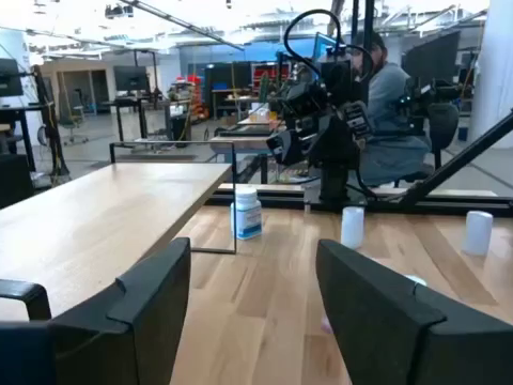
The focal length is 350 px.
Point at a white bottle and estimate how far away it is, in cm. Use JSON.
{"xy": [249, 206], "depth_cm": 59.7}
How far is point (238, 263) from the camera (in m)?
0.53
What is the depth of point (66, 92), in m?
4.59
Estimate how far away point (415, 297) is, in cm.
6.7
